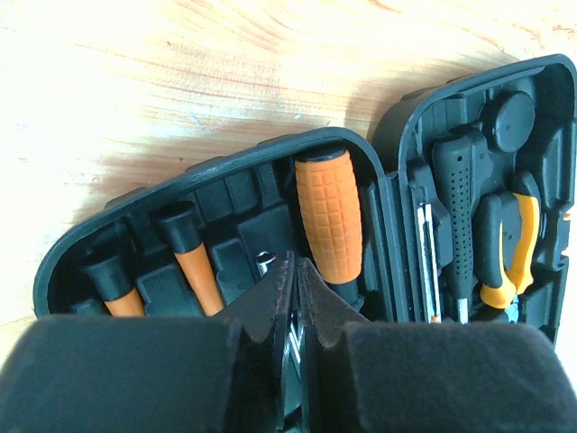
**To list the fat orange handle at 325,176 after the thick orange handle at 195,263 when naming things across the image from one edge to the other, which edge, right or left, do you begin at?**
Left.

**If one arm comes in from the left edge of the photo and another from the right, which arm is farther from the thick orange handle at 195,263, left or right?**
Right.

